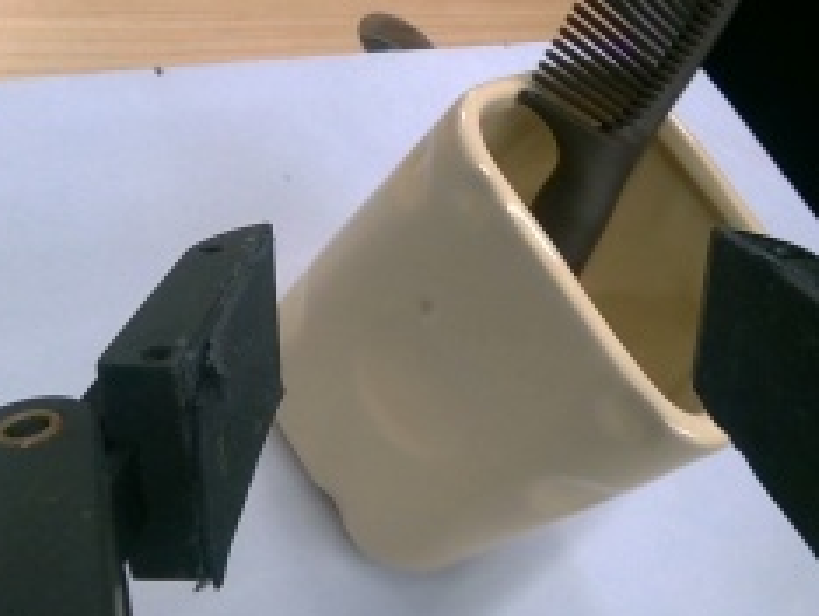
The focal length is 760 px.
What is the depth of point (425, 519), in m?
0.177
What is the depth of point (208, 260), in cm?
9.2
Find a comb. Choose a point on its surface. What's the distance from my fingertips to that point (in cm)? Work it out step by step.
Where the fingertips would meet: pixel (480, 287), depth ≈ 11.2 cm
Comb: pixel (652, 12), depth ≈ 15.9 cm
Forward = object depth - fingertip depth = 15.9 - 11.2 = 4.7 cm
Right of the fingertips ≈ 4.0 cm
Down from the fingertips ≈ -5.7 cm
Distance = sqrt(forward^2 + right^2 + down^2) = sqrt(4.7^2 + 4.0^2 + (-5.7)^2) = 8.4 cm
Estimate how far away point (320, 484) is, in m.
0.203
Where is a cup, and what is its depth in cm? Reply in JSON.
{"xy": [495, 362], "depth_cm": 14.8}
